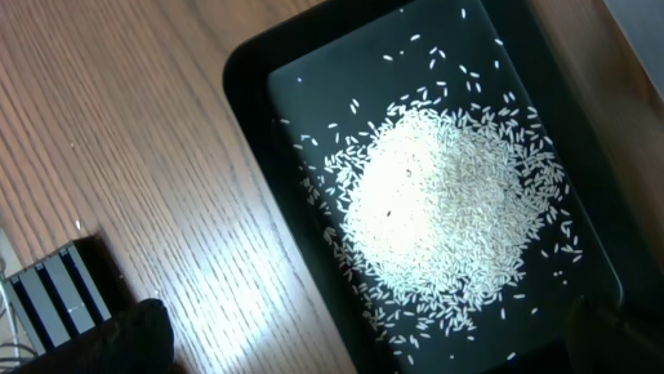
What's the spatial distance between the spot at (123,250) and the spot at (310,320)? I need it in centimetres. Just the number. 14.4
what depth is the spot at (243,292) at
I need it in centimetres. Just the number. 30.2
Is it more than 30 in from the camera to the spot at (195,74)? No
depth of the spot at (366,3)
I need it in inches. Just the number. 10.5
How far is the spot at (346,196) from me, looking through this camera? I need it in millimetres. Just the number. 286
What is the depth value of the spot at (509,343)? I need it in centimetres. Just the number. 27.5
